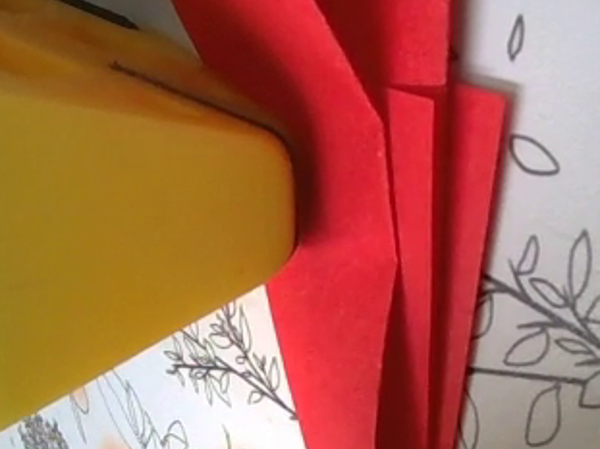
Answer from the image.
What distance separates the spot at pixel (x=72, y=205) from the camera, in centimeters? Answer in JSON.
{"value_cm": 7}
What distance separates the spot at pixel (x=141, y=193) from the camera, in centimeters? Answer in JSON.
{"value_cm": 7}
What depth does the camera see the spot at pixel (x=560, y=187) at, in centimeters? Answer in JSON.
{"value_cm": 6}
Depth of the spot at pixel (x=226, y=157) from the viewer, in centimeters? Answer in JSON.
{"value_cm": 7}
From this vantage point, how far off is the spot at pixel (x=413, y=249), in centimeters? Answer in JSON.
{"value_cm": 7}
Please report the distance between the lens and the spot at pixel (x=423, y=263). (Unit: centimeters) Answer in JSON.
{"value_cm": 7}
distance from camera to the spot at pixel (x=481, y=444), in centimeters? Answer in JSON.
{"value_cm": 7}
